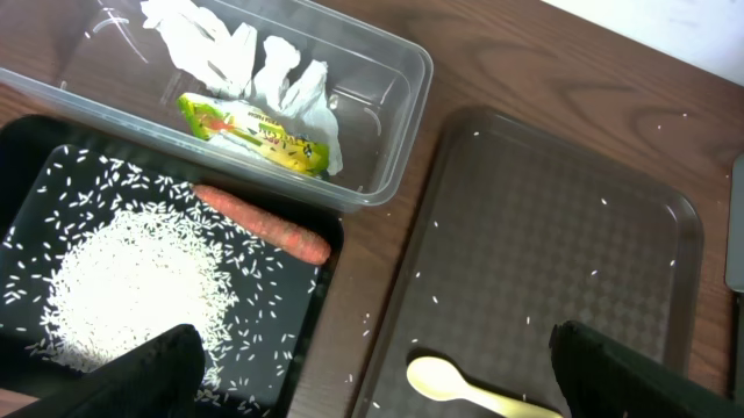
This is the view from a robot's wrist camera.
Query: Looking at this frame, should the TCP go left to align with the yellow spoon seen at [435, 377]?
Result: no
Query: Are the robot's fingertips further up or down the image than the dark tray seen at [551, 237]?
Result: down
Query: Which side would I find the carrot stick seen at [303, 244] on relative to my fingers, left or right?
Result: left
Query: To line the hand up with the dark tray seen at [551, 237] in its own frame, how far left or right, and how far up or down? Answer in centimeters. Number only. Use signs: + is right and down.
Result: [+17.9, +12.1]
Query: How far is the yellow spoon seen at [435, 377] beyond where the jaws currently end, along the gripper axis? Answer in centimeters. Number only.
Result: 15.9
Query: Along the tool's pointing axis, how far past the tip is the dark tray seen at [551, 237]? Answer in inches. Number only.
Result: 10.2
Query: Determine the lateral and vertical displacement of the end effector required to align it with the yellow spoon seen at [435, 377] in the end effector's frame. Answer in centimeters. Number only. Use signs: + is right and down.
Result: [+5.3, +20.3]
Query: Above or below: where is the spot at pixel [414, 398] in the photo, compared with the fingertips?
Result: below
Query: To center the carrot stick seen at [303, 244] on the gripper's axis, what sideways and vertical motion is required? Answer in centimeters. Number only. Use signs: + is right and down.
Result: [-5.9, +9.2]
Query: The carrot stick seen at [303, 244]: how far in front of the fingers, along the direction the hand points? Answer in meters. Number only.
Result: 0.199
